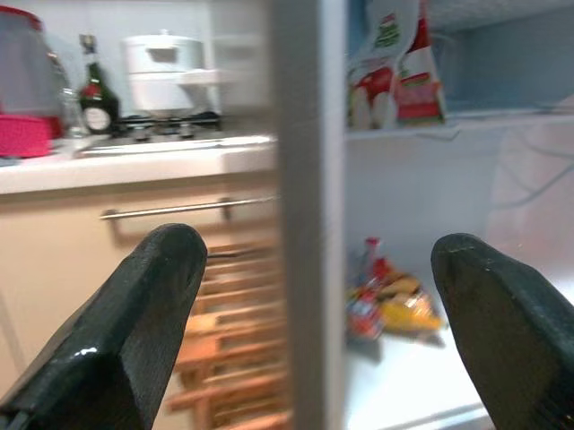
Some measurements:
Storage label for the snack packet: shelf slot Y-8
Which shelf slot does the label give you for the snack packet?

The label gives shelf slot Y-8.

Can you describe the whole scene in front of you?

I'm looking at a blurry kitchen-like area split by a grey vertical edge, with my two dark gripper fingers in the foreground. On the left is a counter with a stove, a pot and a bottle, above a cabinet front with a metal bar and a wooden slatted rack. On the right is a pale shelving unit with colourful packages on two levels.

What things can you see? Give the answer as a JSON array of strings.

["pot", "stove", "bottle", "pink container", "counter", "metal bar", "wooden slatted rack", "shelving unit", "colourful packages", "gripper fingers"]

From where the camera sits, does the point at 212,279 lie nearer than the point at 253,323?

No

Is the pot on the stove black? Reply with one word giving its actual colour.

White

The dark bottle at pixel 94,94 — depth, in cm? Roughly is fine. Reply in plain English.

It's about 88 cm away.

